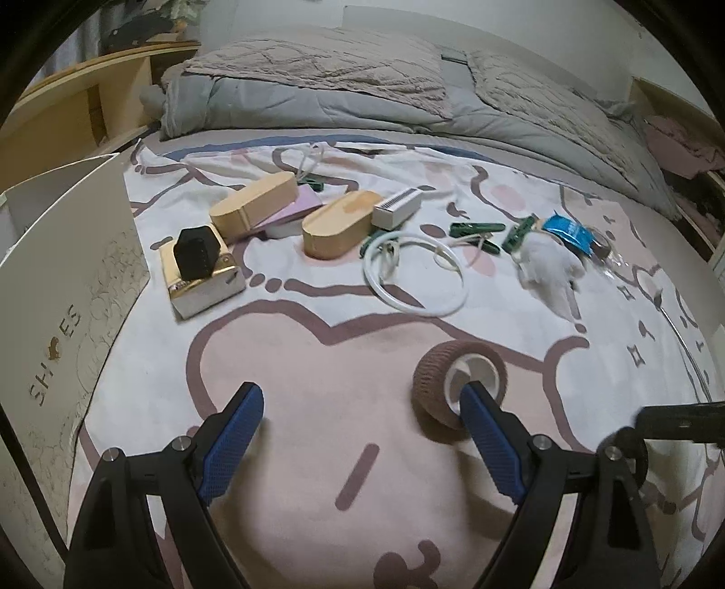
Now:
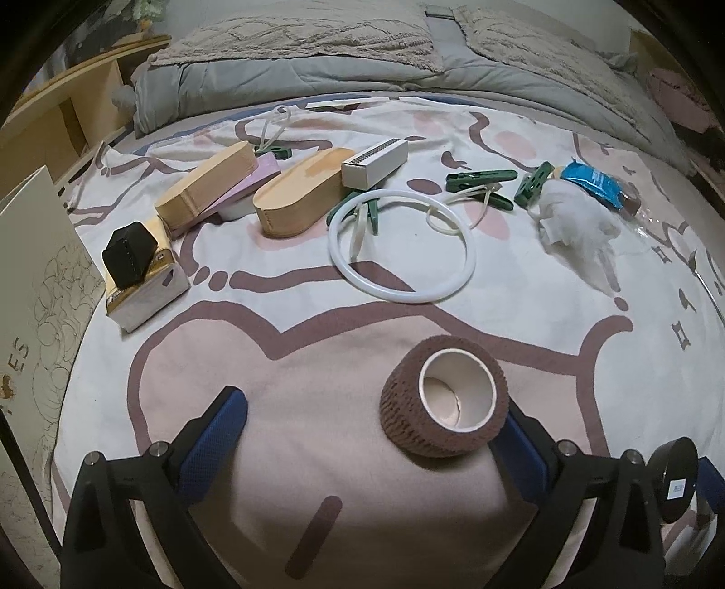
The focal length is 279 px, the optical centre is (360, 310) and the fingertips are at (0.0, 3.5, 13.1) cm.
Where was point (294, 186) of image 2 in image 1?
[335, 219]
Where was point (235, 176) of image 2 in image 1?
[281, 201]
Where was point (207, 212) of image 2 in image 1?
[257, 228]
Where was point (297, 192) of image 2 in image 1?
[339, 225]
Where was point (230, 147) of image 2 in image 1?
[275, 174]
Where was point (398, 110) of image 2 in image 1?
[413, 160]
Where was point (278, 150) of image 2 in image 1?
[312, 183]
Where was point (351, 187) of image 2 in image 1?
[378, 226]
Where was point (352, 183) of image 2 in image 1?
[379, 223]
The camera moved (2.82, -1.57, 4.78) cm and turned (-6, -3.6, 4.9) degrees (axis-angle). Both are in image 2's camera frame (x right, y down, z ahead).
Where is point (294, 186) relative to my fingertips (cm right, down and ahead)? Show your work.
Match in image 1: (335, 219)
Lens distortion: too large to triangulate
Depth by eye ≈ 15.9 cm
Right of the camera ≈ -4.1 cm
Down from the camera ≈ -7.8 cm
Offset = (right, down, depth) - fingertips = (-4.1, -7.8, 15.9) - (0.0, 3.5, 13.1) = (-4.1, -11.3, 2.8) cm
Between the fingers? no
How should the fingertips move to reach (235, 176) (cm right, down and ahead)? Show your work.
Match in image 1: (281, 201)
Lens distortion: too large to triangulate
Depth by eye ≈ 17.4 cm
Right of the camera ≈ -9.2 cm
Down from the camera ≈ -9.9 cm
Offset = (right, down, depth) - fingertips = (-9.2, -9.9, 17.4) - (0.0, 3.5, 13.1) = (-9.2, -13.4, 4.3) cm
Between the fingers? no
